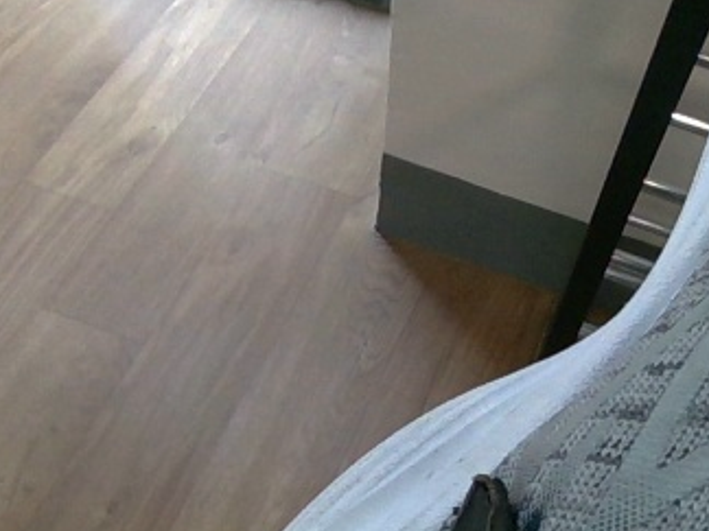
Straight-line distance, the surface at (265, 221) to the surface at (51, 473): 0.311 m.
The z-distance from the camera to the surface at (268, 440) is 0.737 m.
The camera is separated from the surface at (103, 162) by 0.932 m.
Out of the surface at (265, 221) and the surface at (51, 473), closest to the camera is the surface at (51, 473).
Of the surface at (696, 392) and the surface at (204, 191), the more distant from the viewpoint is the surface at (204, 191).
